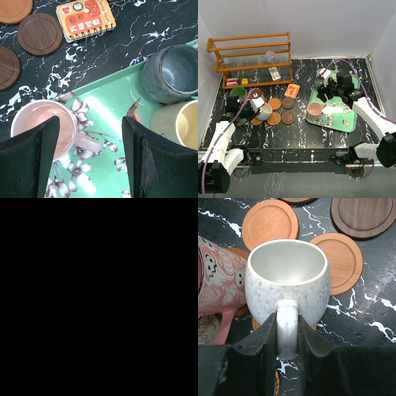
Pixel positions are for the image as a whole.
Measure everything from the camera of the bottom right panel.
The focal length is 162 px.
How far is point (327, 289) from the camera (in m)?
0.157
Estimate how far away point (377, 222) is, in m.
0.216
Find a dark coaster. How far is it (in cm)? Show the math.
Pixel: (365, 214)
Opposite edges: (332, 218), (395, 218)
Size in pixels = 395 - 332 = 63 px
Physical size ~ 8.2 cm
Depth = focal length * physical size / size in pixels = 162 * 8.2 / 63 = 21.1 cm
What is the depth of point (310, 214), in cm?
23.9
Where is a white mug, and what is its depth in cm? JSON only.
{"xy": [288, 276], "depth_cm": 20.8}
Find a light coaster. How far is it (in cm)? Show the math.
Pixel: (270, 223)
Opposite edges: (241, 229), (296, 215)
Size in pixels = sqrt((296 - 241)**2 + (229 - 215)**2) = 57 px
Physical size ~ 8.7 cm
Depth = focal length * physical size / size in pixels = 162 * 8.7 / 57 = 24.7 cm
